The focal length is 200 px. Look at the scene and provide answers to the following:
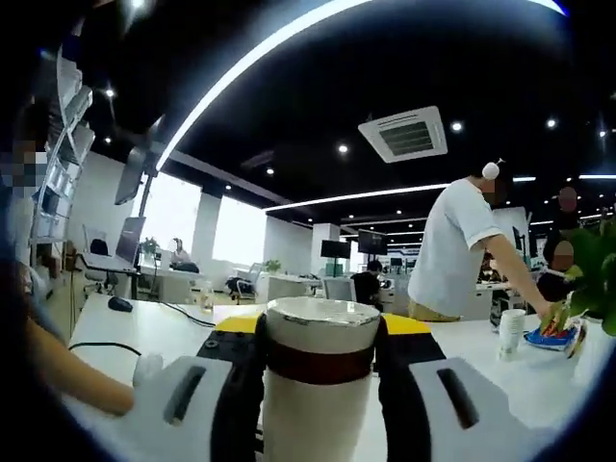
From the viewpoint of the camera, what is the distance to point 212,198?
4.440 metres

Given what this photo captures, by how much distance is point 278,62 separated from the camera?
164.1 cm

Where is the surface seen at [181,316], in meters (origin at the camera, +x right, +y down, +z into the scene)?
(-0.505, 0.338, 0.567)

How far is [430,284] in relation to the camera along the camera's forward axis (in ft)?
2.690

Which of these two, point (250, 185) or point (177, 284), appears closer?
point (177, 284)

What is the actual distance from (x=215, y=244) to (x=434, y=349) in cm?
493.1

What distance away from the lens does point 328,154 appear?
332.6cm

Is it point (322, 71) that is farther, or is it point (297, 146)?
point (297, 146)

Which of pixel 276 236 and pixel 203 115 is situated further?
pixel 276 236

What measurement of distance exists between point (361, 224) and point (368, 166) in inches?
94.73

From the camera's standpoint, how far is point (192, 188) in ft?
13.242

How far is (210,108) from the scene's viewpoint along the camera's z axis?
2266mm

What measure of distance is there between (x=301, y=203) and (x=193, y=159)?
2760 millimetres

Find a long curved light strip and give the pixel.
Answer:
[285, 34]

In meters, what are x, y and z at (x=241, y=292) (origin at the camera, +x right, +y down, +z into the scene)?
(-1.089, 0.951, 2.610)

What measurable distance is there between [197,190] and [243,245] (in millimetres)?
1832

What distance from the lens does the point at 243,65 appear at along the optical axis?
1426mm

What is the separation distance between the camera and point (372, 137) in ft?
7.566
